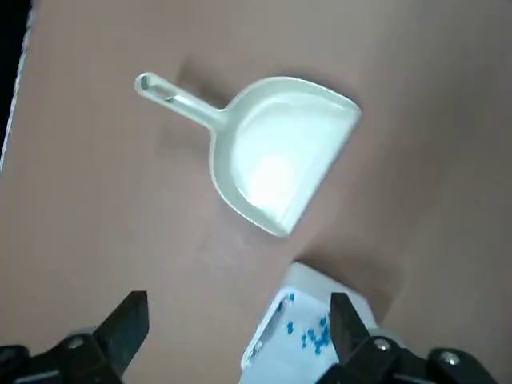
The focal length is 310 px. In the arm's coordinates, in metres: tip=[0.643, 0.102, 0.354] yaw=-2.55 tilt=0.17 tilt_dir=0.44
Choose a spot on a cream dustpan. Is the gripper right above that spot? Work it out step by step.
Cream dustpan: at (271, 164)
Spot straight below the gripper: (291, 205)
Gap right in the picture: about -0.033 m
Gap up in the picture: about 0.067 m
Picture right, in the arm's axes = (cos(yaw), sin(yaw)) = (cos(-2.55), sin(-2.55)) = (-0.830, -0.558)
Picture up, in the arm's axes = (-sin(yaw), cos(yaw)) = (0.558, -0.830)
Move = gap right * picture right + gap up * picture up = -0.033 * (-0.830, -0.558) + 0.067 * (0.558, -0.830) = (0.065, -0.037) m
Target = tip + move = (0.643, 0.102) + (0.065, -0.037) = (0.708, 0.065) m
Length of the move = sqrt(0.065^2 + (-0.037)^2) = 0.075 m
Lined up (within 0.02 m)? 0.075 >= 0.02, so no
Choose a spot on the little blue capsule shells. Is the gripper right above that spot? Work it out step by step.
Little blue capsule shells: at (313, 334)
Spot straight below the gripper: (291, 205)
Gap right in the picture: about 0.038 m
Gap up in the picture: about -0.220 m
Picture right, in the arm's axes = (cos(yaw), sin(yaw)) = (cos(-2.55), sin(-2.55)) = (-0.830, -0.558)
Picture up, in the arm's axes = (-sin(yaw), cos(yaw)) = (0.558, -0.830)
Move = gap right * picture right + gap up * picture up = 0.038 * (-0.830, -0.558) + (-0.220) * (0.558, -0.830) = (-0.154, 0.161) m
Target = tip + move = (0.643, 0.102) + (-0.154, 0.161) = (0.489, 0.263) m
Length of the move = sqrt((-0.154)^2 + 0.161^2) = 0.223 m
Lined up (within 0.02 m)? 0.223 >= 0.02, so no
